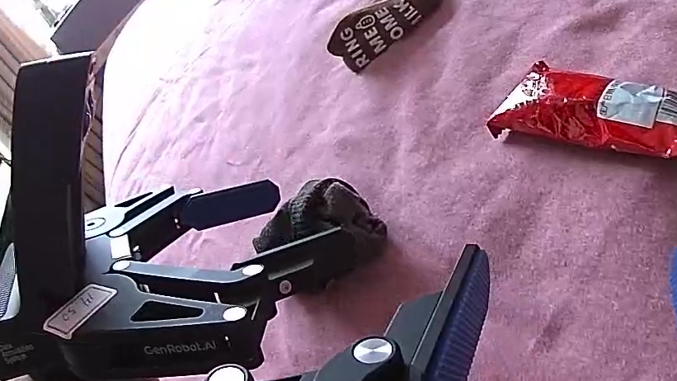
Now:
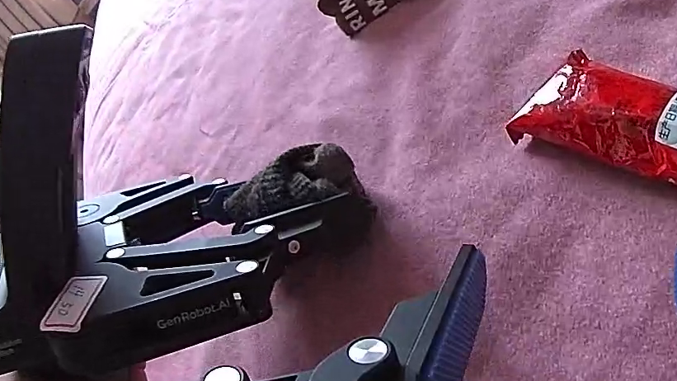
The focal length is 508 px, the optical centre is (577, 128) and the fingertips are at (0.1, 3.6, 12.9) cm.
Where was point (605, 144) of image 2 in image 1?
[561, 126]
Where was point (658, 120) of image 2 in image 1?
[598, 101]
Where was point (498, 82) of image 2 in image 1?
[480, 94]
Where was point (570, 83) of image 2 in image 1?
[533, 85]
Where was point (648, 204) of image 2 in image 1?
[599, 169]
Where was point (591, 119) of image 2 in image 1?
[550, 108]
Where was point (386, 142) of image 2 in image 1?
[392, 150]
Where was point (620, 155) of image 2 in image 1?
[573, 133]
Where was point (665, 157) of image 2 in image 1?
[606, 128]
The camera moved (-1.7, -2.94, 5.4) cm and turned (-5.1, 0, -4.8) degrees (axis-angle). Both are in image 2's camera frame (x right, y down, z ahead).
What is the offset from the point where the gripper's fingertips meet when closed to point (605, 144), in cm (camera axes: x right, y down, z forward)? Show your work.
Same point in image 1: (561, 126)
Lens distortion: small
Without the rotation = (561, 126) rotated by (5.1, 0, 4.8) degrees = (563, 79)
Shift in y = 79 − 144 = -65 px
Pixels from centre = 79 − 128 = -49 px
Depth = (focal length × move down − pixels from centre × move ahead) / shift = (508 × (-2.94) − (-49) × 5.4) / (-65) = (-1493.52 − (-264.6)) / (-65) = -1228.92 / (-65) = 18.9 cm
Right of the camera = (x − centre x) × depth / focal length = (605 − 577) × 18.9 / 508 = 1.0 cm
Down from the camera = (y − centre y) × depth / focal length = (144 − 128) × 18.9 / 508 = 0.6 cm
From the fingertips = (right, down, depth) − fingertips = (1.0, 0.6, 18.9) − (0.1, 3.6, 12.9) = (0.9, -3.0, 6.0) cm
Between the fingers? no
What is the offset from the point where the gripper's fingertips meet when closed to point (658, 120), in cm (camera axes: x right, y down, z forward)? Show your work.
Same point in image 1: (598, 101)
Lens distortion: small
Without the rotation = (598, 101) rotated by (5.1, 0, 4.8) degrees = (602, 57)
Shift in y = 57 − 120 = -63 px
Pixels from centre = 57 − 128 = -71 px
Depth = (focal length × move down − pixels from centre × move ahead) / shift = (508 × (-2.94) − (-71) × 5.4) / (-63) = (-1493.52 − (-383.4)) / (-63) = -1110.12 / (-63) = 17.6 cm
Right of the camera = (x − centre x) × depth / focal length = (658 − 577) × 17.6 / 508 = 2.8 cm
Down from the camera = (y − centre y) × depth / focal length = (120 − 128) × 17.6 / 508 = -0.3 cm
From the fingertips = (right, down, depth) − fingertips = (2.8, -0.3, 17.6) − (0.1, 3.6, 12.9) = (2.7, -3.9, 4.7) cm
Between the fingers? no
